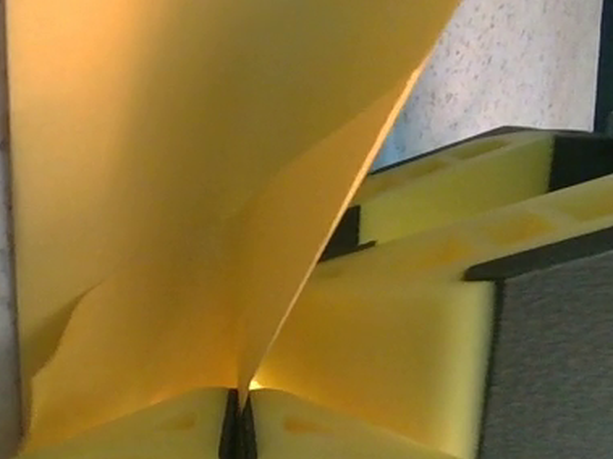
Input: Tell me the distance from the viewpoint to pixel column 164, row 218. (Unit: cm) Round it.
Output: 9 cm.
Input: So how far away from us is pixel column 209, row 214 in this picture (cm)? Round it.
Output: 9 cm.
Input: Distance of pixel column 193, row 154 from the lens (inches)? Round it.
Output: 4 in.
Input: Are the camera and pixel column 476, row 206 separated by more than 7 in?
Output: No.
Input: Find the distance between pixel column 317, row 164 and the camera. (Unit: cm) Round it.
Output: 9 cm.
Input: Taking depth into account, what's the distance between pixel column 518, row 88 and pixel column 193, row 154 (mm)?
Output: 233 mm.
